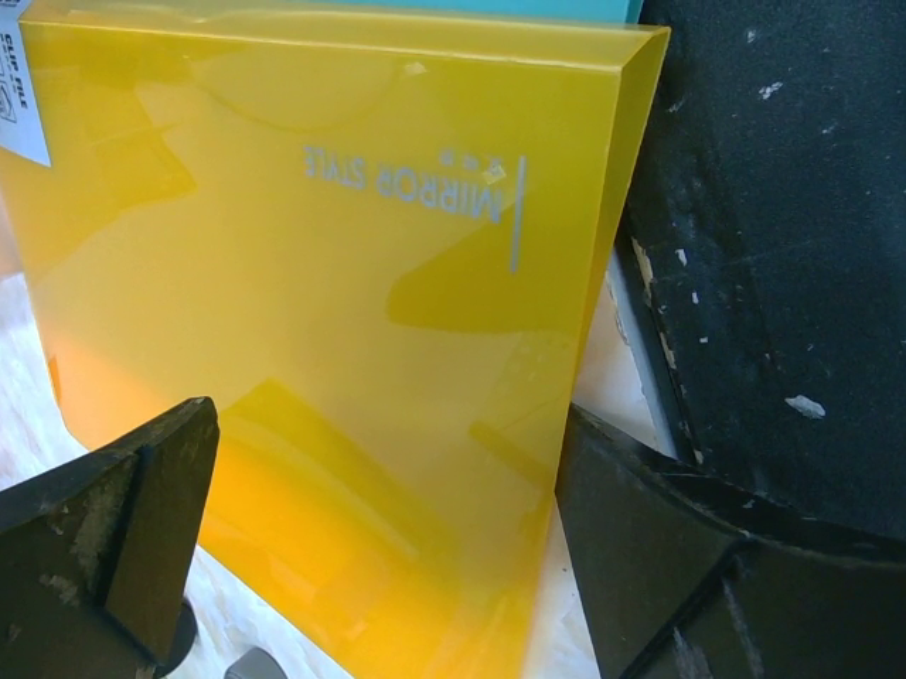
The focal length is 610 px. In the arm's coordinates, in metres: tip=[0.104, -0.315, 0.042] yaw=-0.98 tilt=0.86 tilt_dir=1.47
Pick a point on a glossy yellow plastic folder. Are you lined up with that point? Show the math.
Glossy yellow plastic folder: pixel (316, 212)
Where the gripper would land if lowered vertically: (405, 404)
Offset right in the picture ≈ -0.024 m
Offset up in the picture ≈ 0.046 m
Picture right, in the arm's axes = (cos(yaw), sin(yaw)) = (cos(-0.98), sin(-0.98)) = (0.557, -0.830)
Picture up, in the arm's axes = (-sin(yaw), cos(yaw)) = (0.830, 0.557)
Move = offset right × picture right + offset up × picture up = -0.024 × (0.557, -0.830) + 0.046 × (0.830, 0.557) = (0.025, 0.046) m
New position = tip + move = (0.104, -0.315) + (0.025, 0.046) = (0.129, -0.269) m
Distance to move = √(0.025² + 0.046²) = 0.052 m
Lined up (within 0.02 m)? 0.052 ≥ 0.02, so no
